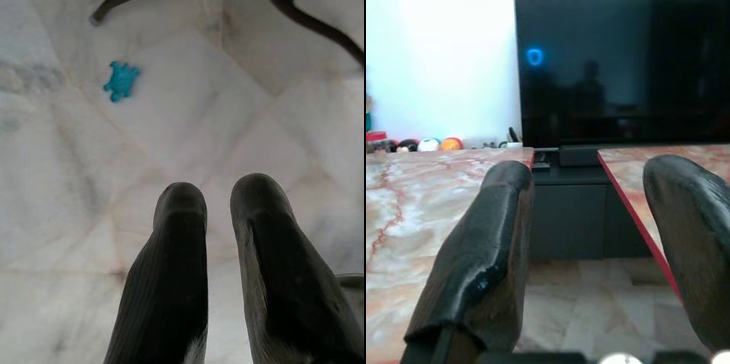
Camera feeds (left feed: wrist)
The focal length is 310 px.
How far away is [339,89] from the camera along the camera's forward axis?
0.63 meters

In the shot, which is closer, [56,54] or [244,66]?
[244,66]

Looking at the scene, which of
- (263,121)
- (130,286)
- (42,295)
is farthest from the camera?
(42,295)

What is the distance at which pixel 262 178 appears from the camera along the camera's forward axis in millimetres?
98

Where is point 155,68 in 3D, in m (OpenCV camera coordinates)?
(-0.060, -0.260, 0.706)

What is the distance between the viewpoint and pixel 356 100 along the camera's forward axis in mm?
626

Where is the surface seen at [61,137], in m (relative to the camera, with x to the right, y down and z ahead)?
(-0.282, -0.104, 0.738)

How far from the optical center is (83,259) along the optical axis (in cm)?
71.2

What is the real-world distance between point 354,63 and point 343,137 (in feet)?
0.53

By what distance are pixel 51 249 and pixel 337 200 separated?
0.65 metres

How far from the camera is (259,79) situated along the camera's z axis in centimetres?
66.4

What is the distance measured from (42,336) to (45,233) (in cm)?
23.6

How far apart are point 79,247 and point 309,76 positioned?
637 mm

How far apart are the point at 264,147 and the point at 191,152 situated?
6.23 inches

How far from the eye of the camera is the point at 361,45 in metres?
0.63

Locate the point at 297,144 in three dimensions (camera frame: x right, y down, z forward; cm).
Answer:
(24.5, -7.9, 64.3)

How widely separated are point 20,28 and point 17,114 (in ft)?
0.72

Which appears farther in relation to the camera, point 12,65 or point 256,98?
point 12,65

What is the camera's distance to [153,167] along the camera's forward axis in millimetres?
694

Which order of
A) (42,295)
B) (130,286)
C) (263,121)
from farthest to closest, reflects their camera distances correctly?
(42,295)
(263,121)
(130,286)

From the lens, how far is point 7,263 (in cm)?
74.6

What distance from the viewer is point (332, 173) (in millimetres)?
626
